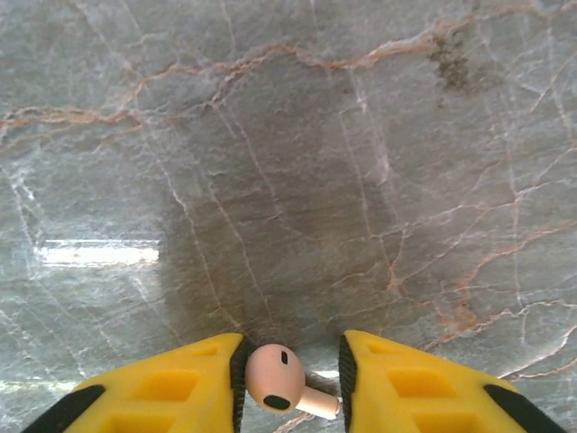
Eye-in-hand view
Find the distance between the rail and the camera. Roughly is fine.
Not in view
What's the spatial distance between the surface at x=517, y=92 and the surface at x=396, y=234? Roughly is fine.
About 0.04 meters
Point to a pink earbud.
x=273, y=377
